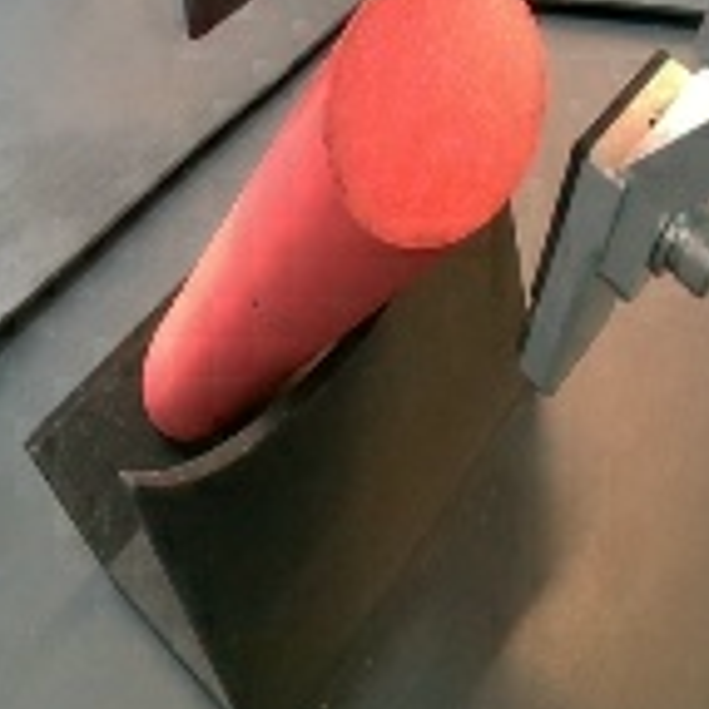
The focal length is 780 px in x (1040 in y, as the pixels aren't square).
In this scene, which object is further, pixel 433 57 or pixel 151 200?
pixel 151 200

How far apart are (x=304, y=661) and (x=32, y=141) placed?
271mm

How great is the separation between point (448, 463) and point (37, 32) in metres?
0.295

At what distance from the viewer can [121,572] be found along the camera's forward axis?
0.237 metres

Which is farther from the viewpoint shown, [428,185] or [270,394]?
[270,394]

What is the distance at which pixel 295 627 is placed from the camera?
18.9 cm

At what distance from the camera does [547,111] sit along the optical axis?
335 mm

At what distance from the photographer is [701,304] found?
0.243 meters

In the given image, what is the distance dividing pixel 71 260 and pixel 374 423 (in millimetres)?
229

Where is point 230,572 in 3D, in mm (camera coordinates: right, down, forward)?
(-27, 36, 170)

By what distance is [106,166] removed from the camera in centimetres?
38.5

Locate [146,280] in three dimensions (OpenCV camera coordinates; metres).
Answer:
(-0.096, -0.026, 0.353)

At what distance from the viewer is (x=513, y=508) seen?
0.717 feet

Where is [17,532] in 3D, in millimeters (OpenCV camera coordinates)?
(-120, 48, 273)

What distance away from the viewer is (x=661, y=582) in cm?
19.2

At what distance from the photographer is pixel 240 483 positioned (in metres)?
0.166

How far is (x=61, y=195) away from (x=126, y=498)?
174mm

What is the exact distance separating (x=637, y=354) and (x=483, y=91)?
125 mm

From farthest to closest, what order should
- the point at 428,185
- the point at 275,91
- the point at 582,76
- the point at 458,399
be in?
the point at 275,91
the point at 582,76
the point at 458,399
the point at 428,185

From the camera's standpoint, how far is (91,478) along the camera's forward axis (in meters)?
0.242

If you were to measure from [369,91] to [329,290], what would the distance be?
0.094ft

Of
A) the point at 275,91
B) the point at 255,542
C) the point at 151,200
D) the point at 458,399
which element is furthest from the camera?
the point at 275,91

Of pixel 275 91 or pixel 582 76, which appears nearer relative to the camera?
pixel 582 76
